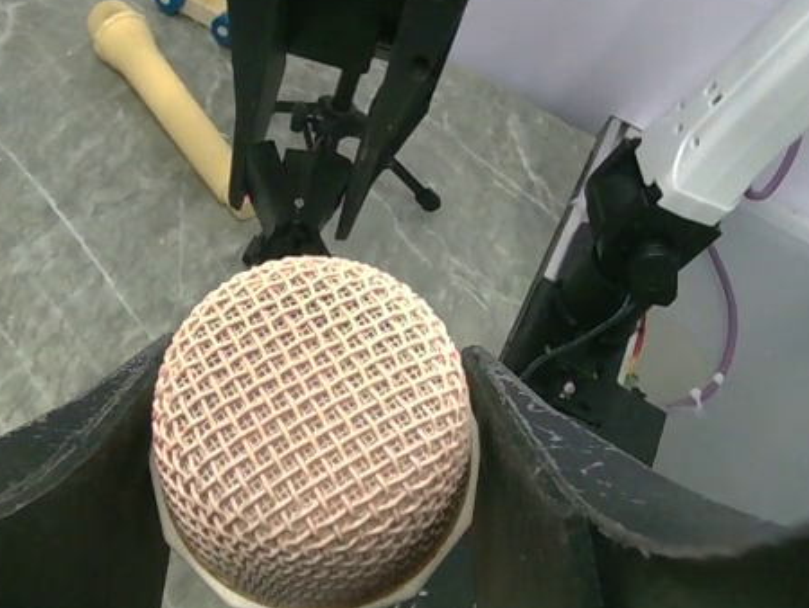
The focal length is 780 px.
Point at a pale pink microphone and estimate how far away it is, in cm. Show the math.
Pixel: (315, 430)
Endpoints: (153, 441), (477, 441)
Span in the image = 477 - 153 = 324 px
True span ≈ 4.5 cm
Depth = focal length * true span / span in the image = 780 * 4.5 / 324 = 10.8 cm
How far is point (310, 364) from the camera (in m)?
0.103
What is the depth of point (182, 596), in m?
0.409
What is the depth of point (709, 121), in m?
0.453
